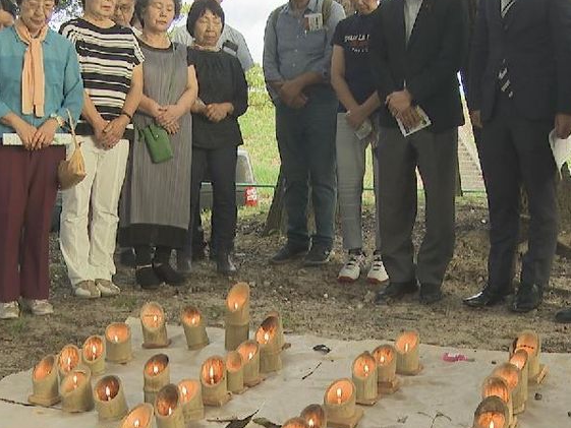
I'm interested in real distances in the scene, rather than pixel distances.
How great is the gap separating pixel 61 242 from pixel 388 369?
8.95ft

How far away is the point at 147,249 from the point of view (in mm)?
6082

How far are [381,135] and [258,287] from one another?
4.32 ft

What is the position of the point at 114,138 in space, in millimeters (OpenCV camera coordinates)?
(-1003, -444, 5732)

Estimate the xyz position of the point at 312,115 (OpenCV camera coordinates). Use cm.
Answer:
(19, -67, 656)

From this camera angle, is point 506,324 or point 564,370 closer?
point 564,370

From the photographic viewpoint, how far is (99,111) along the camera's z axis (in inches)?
226

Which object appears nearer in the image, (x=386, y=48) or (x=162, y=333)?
(x=162, y=333)

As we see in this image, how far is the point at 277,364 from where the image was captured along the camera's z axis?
13.6 feet

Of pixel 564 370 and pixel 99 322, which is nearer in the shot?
pixel 564 370

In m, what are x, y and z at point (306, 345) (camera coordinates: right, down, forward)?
(0.10, 0.62, 4.52)

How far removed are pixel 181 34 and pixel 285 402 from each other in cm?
406

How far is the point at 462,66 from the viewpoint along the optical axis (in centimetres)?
545

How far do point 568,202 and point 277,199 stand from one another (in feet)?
8.73

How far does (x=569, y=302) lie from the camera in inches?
216

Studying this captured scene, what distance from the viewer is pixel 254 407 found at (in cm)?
368

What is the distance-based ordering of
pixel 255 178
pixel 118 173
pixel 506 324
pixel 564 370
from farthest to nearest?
pixel 255 178 > pixel 118 173 > pixel 506 324 > pixel 564 370

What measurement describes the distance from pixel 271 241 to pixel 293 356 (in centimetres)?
395

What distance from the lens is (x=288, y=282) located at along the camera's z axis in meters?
6.34

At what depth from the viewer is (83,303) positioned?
5659 mm

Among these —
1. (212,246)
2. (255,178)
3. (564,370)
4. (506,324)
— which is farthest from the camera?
(255,178)

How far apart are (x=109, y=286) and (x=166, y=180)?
29.2 inches

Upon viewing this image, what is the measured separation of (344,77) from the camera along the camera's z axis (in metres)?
5.92
